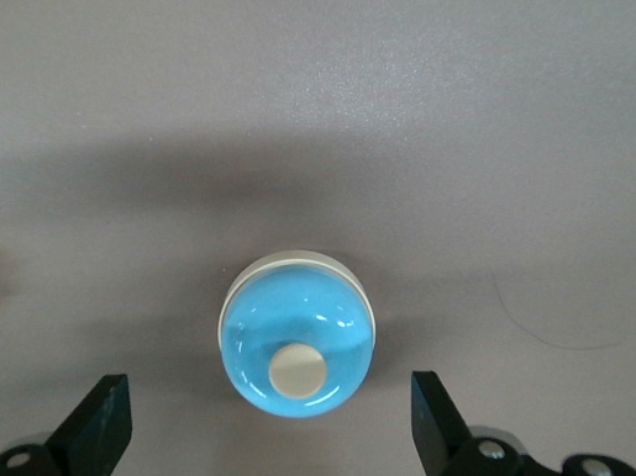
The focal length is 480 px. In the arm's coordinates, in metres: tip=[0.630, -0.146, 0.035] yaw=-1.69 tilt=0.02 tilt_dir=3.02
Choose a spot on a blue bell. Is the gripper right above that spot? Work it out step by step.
Blue bell: pixel (300, 334)
Going straight down, the gripper lands at: (270, 376)
Error right in the picture ≈ 0.010 m
Error up in the picture ≈ 0.013 m
Picture right, in the arm's axes = (cos(yaw), sin(yaw)) = (cos(-1.69), sin(-1.69)) = (-0.119, -0.993)
Picture up, in the arm's axes = (-sin(yaw), cos(yaw)) = (0.993, -0.119)
Move = error right × picture right + error up × picture up = 0.010 × (-0.119, -0.993) + 0.013 × (0.993, -0.119) = (0.012, -0.011) m
Target = tip + move = (0.630, -0.146) + (0.012, -0.011) = (0.642, -0.157) m
Distance to move = √(0.012² + (-0.011)²) = 0.016 m
Lined up (within 0.02 m)? 0.016 < 0.02, so yes
